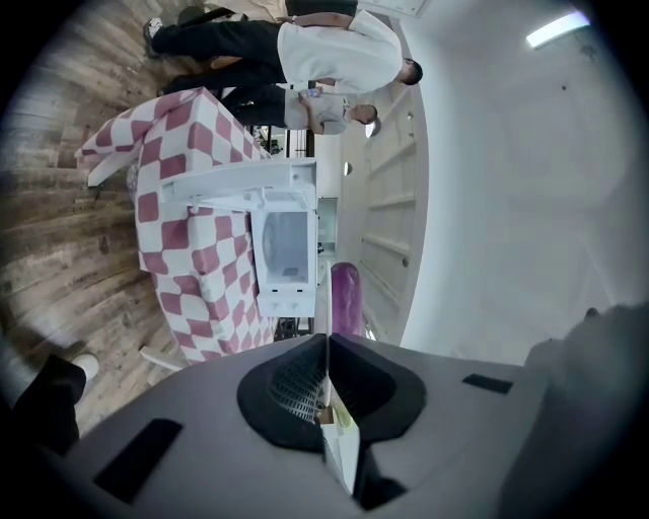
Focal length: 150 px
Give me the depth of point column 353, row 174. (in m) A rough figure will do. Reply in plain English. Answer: The photo places point column 353, row 174 at a depth of 5.0 m.
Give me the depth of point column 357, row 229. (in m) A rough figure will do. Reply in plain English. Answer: The photo places point column 357, row 229 at a depth of 5.7 m.
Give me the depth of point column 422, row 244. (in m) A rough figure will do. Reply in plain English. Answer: The photo places point column 422, row 244 at a depth of 1.5 m.
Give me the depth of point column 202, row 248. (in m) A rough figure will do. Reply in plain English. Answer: The photo places point column 202, row 248 at a depth of 0.3 m.
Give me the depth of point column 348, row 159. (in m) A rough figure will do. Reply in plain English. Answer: The photo places point column 348, row 159 at a depth of 4.8 m.
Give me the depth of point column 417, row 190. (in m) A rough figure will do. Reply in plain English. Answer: The photo places point column 417, row 190 at a depth of 1.5 m.
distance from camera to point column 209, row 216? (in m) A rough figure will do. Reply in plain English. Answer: The camera sees point column 209, row 216 at a depth of 0.3 m.
